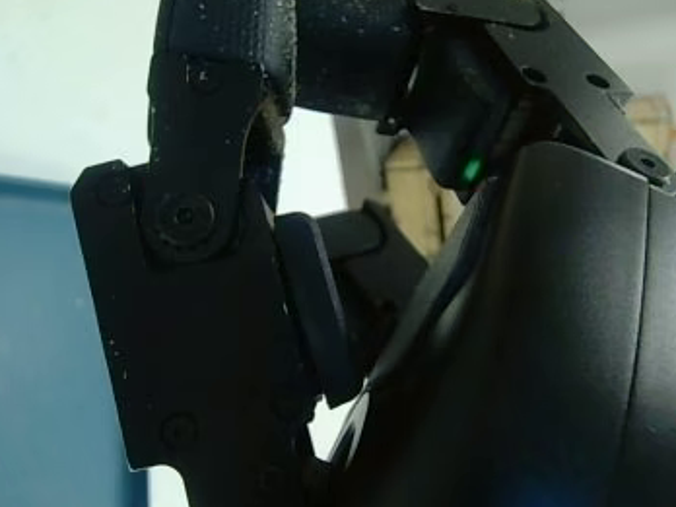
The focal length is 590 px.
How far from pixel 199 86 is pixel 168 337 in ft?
0.102

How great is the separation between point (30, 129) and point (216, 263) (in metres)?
0.240

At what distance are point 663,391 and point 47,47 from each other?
297 mm

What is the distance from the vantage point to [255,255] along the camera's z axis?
7.2 centimetres

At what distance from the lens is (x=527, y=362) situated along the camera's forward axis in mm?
58

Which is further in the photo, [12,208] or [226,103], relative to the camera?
[12,208]

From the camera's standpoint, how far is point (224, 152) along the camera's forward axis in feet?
0.240

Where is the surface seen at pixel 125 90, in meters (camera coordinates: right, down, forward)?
(-0.117, -0.089, 0.327)

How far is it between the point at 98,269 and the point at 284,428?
0.029 meters

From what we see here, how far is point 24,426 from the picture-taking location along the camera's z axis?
0.842ft

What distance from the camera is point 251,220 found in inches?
2.87

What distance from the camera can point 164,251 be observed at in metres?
0.070

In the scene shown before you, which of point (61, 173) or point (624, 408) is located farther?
point (61, 173)

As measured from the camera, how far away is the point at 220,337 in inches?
2.74

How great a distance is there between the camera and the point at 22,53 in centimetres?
26.5

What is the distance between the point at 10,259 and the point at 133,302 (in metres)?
0.219

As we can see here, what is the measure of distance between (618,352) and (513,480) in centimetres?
1.8

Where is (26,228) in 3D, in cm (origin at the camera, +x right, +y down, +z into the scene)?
(-13.8, -1.1, 26.3)

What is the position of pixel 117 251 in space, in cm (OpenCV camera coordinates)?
(-2.6, 0.0, 7.0)

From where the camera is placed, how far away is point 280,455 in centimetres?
6.7
